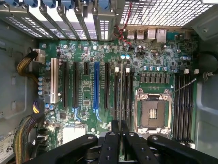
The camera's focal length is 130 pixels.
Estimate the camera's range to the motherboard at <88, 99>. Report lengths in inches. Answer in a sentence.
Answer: The depth of the motherboard at <88, 99> is 10.7 in.
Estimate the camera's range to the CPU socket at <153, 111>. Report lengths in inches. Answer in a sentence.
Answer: The depth of the CPU socket at <153, 111> is 10.8 in.
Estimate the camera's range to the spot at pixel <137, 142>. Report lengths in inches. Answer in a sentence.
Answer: The depth of the spot at pixel <137, 142> is 3.7 in.
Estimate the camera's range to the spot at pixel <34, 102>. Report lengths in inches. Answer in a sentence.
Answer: The depth of the spot at pixel <34, 102> is 9.5 in.
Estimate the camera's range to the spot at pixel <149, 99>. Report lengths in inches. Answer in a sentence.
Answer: The depth of the spot at pixel <149, 99> is 10.7 in.
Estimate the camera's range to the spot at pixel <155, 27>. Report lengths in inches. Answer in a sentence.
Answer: The depth of the spot at pixel <155, 27> is 9.4 in.
